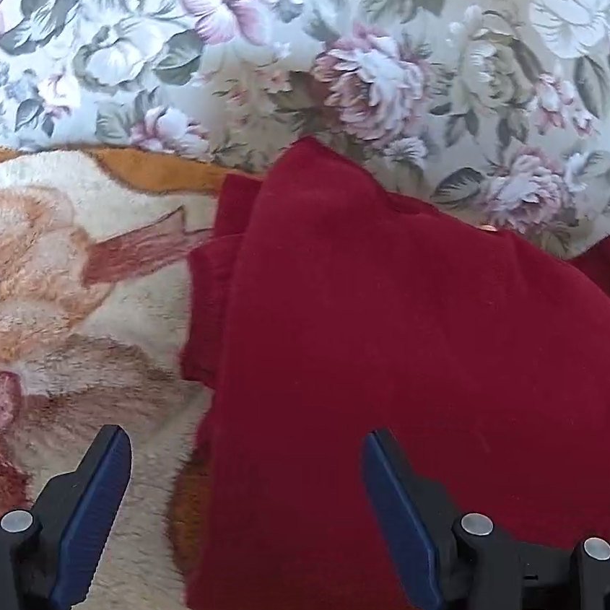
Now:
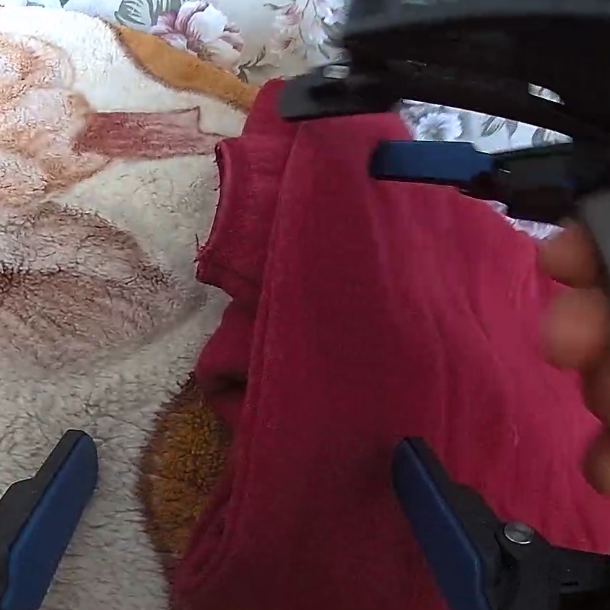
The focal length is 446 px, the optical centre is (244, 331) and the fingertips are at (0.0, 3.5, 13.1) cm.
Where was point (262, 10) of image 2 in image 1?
[213, 99]
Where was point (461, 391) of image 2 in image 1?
[428, 404]
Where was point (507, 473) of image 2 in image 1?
[478, 479]
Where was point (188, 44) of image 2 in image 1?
[164, 145]
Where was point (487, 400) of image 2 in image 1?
[455, 410]
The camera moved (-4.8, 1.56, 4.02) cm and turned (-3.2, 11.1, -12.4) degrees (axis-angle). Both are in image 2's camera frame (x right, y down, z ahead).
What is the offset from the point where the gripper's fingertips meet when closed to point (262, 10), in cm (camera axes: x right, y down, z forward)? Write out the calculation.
Match in image 1: (213, 99)
Lens distortion: large, but it has little effect on this depth
With the camera's turn undone = (213, 99) rotated by (3.2, -11.1, 12.4) degrees = (179, 50)
Disparity in x = 179 - 262 = -83 px
Pixels from centre = 179 - 244 = -65 px
Depth = (focal length × move right - pixels from centre × move ahead) / disparity = (446 × (-4.8) - (-65) × 4.02) / (-83) = (-2140.8 - (-261.3)) / (-83) = -1879.5 / (-83) = 22.6 cm
Right of the camera ≈ 1.1 cm
Down from the camera ≈ -20.1 cm
From the fingertips = (right, down, depth) - fingertips = (1.1, -20.1, 22.6) - (0.0, 3.5, 13.1) = (1.1, -23.6, 9.5) cm
Between the fingers? no
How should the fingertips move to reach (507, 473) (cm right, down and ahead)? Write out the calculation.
Match in image 1: (478, 479)
Lens distortion: too large to triangulate
Depth by eye ≈ 14.2 cm
Right of the camera ≈ 10.0 cm
Down from the camera ≈ 5.4 cm
From the fingertips = (right, down, depth) - fingertips = (10.0, 5.4, 14.2) - (0.0, 3.5, 13.1) = (10.0, 1.9, 1.1) cm
Between the fingers? no
